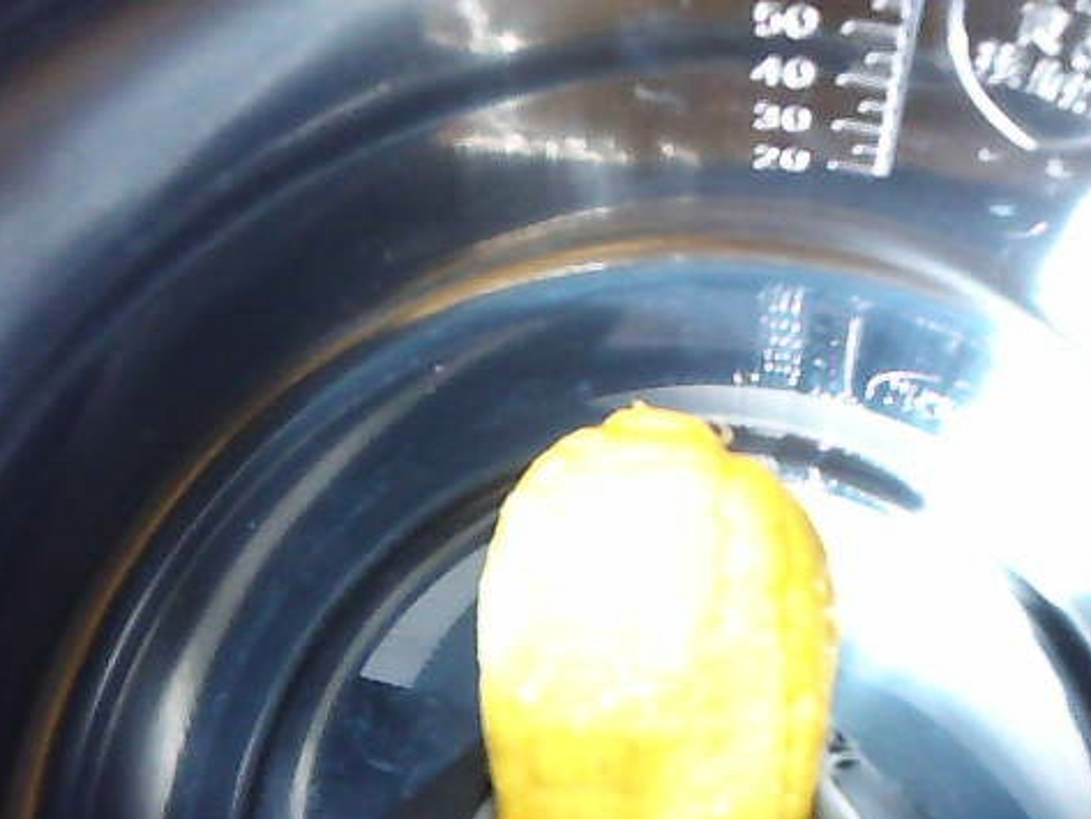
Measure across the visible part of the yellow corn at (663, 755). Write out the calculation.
True size: about 3.4 cm
Edge pixels: (487, 755), (822, 755)
Size in the image = 822 - 487 = 335 px
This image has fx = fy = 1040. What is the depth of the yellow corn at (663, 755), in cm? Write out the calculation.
Distance = focal length * true size / size in the image = 1040 * 3.4 / 335 = 10.6 cm
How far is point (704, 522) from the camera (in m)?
0.100
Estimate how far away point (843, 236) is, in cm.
14.7
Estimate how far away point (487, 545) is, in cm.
17.6
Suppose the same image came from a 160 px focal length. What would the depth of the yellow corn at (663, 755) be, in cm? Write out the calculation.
Distance = focal length * true size / size in the image = 160 * 3.4 / 335 = 1.6 cm
